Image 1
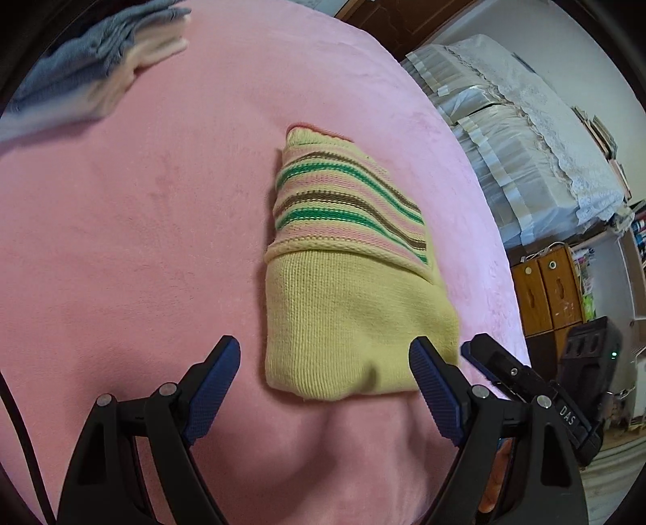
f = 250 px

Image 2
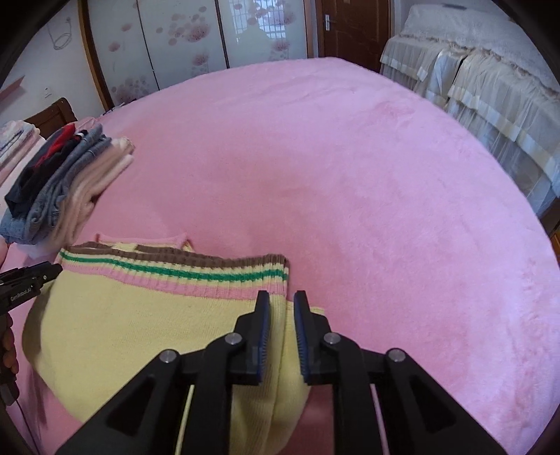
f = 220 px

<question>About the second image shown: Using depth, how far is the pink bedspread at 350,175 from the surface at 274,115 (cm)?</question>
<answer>21.0</answer>
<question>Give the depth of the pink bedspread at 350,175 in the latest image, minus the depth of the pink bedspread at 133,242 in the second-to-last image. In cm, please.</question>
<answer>8.4</answer>
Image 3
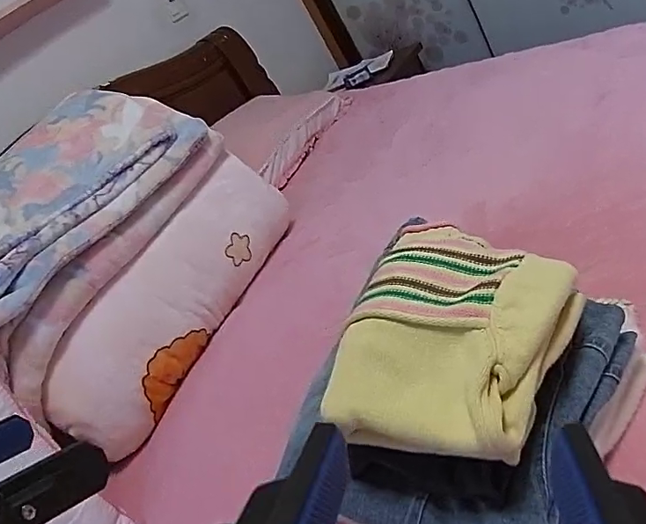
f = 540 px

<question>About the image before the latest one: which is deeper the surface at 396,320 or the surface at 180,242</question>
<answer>surface at 180,242</answer>
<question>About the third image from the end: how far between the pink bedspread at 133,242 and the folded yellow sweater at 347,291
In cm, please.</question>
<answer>14.6</answer>
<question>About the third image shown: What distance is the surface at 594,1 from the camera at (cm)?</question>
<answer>161.1</answer>
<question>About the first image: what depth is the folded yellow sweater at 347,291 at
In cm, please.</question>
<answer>15.0</answer>
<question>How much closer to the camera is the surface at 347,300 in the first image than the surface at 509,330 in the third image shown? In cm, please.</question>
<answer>19.1</answer>
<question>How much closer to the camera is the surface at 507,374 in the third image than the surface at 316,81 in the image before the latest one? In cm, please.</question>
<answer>16.5</answer>
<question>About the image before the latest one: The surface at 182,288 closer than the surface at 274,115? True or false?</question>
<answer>true</answer>
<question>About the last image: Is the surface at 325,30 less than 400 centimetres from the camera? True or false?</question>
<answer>true</answer>
